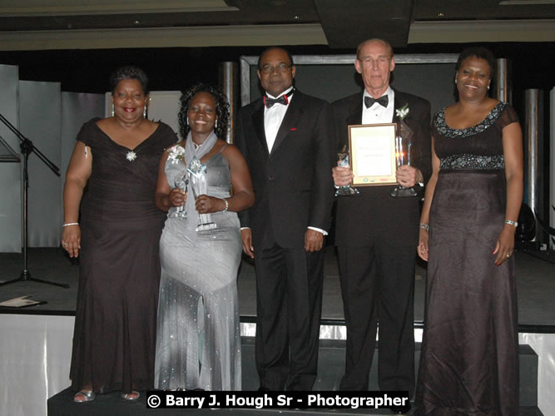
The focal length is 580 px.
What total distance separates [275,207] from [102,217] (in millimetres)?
1019

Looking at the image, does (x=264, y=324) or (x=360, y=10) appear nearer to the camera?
(x=264, y=324)

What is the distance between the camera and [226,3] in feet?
31.5

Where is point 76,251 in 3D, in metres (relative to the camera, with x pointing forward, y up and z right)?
(3.47, -0.26, -1.19)

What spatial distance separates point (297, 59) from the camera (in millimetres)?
5747

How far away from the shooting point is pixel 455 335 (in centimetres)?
320

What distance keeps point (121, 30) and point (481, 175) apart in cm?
946

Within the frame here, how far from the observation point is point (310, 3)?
9.40 m

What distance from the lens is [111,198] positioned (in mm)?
3410

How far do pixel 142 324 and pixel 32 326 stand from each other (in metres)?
1.61

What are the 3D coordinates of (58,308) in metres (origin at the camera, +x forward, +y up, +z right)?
(4.74, -0.81, -1.77)

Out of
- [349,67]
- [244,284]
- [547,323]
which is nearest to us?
[547,323]

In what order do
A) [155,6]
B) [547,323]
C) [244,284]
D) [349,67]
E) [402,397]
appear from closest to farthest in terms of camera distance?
[402,397], [547,323], [244,284], [349,67], [155,6]

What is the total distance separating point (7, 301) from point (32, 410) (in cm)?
95

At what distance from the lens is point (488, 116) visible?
3080mm

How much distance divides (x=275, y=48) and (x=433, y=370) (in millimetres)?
2010

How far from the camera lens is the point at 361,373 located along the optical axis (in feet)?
10.6

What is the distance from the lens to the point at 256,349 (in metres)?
3.39

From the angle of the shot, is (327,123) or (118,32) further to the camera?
(118,32)

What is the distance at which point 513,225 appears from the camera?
3.04m

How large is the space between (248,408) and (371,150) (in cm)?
164

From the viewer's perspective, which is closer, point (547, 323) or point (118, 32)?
point (547, 323)

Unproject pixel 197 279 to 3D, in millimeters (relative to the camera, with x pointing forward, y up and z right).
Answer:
(3338, -412, -457)
